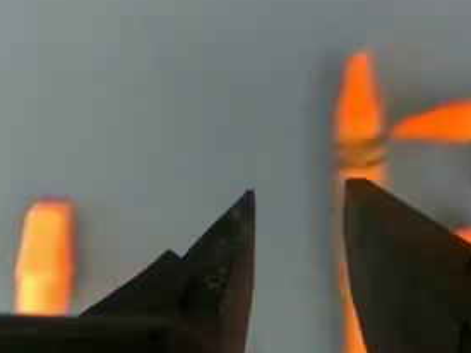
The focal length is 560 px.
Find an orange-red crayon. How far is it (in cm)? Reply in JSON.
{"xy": [45, 259], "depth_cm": 12.3}
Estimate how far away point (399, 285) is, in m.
0.075
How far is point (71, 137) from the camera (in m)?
0.124
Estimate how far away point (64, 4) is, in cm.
11.9
